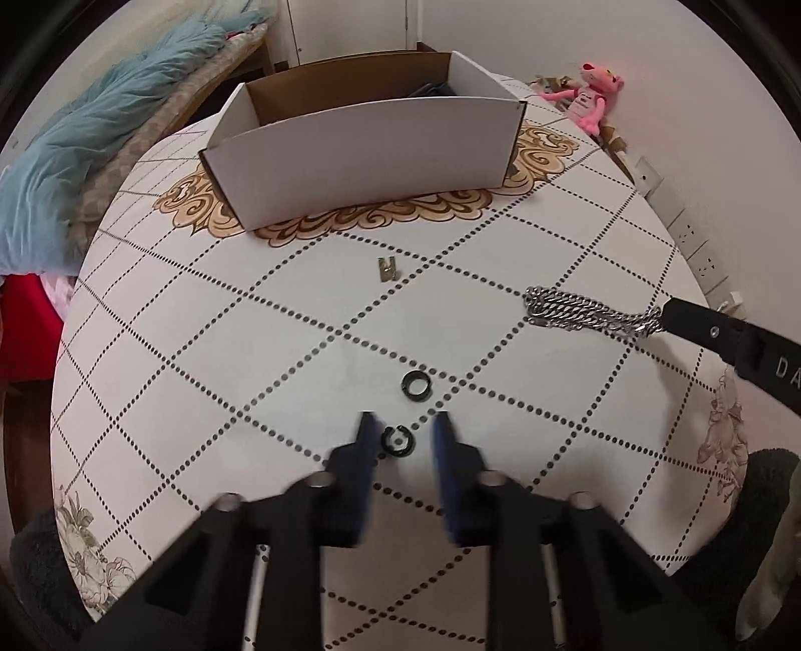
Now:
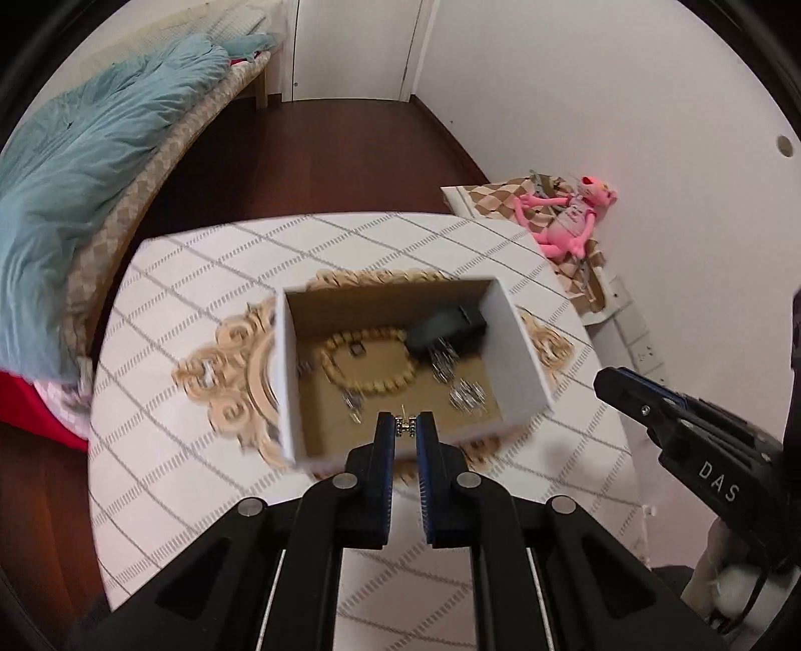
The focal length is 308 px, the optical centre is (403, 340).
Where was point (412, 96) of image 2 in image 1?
[418, 44]
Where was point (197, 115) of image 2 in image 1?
[201, 75]
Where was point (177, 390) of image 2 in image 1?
[153, 212]
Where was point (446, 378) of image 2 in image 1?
hidden
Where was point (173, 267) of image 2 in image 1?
[171, 147]
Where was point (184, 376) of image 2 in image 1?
[162, 201]
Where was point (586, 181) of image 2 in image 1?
[587, 66]
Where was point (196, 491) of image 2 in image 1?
[141, 283]
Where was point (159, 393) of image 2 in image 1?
[138, 222]
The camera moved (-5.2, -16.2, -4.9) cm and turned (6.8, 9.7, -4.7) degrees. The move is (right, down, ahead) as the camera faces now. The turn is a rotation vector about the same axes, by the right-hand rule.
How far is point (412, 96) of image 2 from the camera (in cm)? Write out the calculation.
Same point in image 1: (418, 44)
Lens distortion: too large to triangulate
Depth by eye ≈ 177.7 cm
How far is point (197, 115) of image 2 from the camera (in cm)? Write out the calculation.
Same point in image 1: (201, 75)
Lens distortion: too large to triangulate
Depth by eye ≈ 54.9 cm
